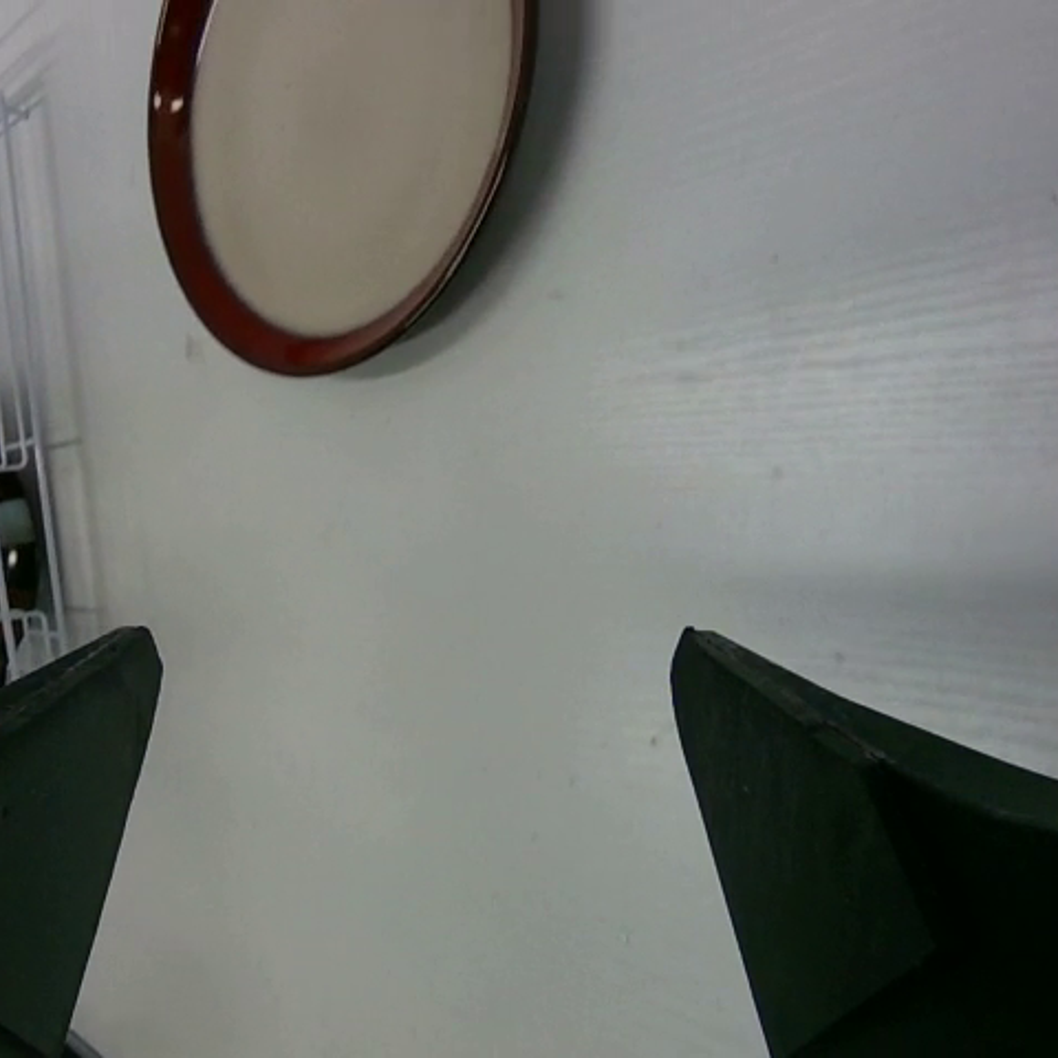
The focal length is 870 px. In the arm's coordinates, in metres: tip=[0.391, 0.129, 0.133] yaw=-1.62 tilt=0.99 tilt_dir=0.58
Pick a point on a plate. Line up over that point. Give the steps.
Plate: at (331, 137)
Where the gripper would land: (725, 559)
Error right in the picture ~ -0.149 m
Error up in the picture ~ 0.145 m
Picture right, in the arm's axes = (cos(yaw), sin(yaw)) = (cos(-1.62), sin(-1.62)) = (-0.049, -0.999)
Picture up, in the arm's axes = (-sin(yaw), cos(yaw)) = (0.999, -0.049)
Move = error right * picture right + error up * picture up = -0.149 * (-0.049, -0.999) + 0.145 * (0.999, -0.049) = (0.152, 0.142) m
Target = tip + move = (0.391, 0.129) + (0.152, 0.142) = (0.543, 0.271) m
Distance to move = sqrt(0.152**2 + 0.142**2) = 0.208 m
Already lined up (within 0.02 m)? 0.208 >= 0.02, so no
